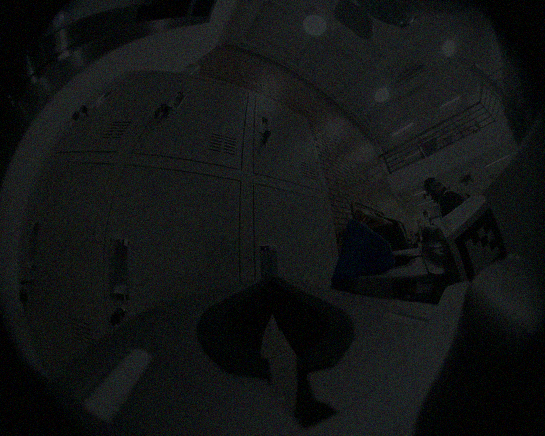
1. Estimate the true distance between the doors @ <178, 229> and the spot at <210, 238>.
Measured in 3D, the distance from the doors @ <178, 229> to the spot at <210, 238> is 2.5 in.
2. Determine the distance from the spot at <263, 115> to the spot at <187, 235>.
Going straight from the spot at <263, 115> to the spot at <187, 235> covers 18.8 in.
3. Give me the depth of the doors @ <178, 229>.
The range from the camera to the doors @ <178, 229> is 8.0 in.
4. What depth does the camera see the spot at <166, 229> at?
The camera depth at the spot at <166, 229> is 7.6 in.
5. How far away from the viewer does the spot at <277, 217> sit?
Relative to the camera, the spot at <277, 217> sits at a depth of 12.4 in.
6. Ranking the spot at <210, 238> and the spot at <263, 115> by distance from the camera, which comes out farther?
From the camera's viewpoint, the farther of the spot at <210, 238> and the spot at <263, 115> is the spot at <263, 115>.
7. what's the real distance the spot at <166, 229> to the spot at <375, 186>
A string stretched from the spot at <166, 229> to the spot at <375, 186> would measure 137.6 in.
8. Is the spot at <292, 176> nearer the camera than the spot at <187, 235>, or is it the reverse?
Comparing how far the spot at <292, 176> and the spot at <187, 235> are from the camera, the nearer is the spot at <187, 235>.
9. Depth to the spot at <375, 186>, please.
The range from the camera to the spot at <375, 186> is 97.5 in.
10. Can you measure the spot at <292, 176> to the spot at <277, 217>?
The direct distance between the spot at <292, 176> and the spot at <277, 217> works out to 5.9 in.
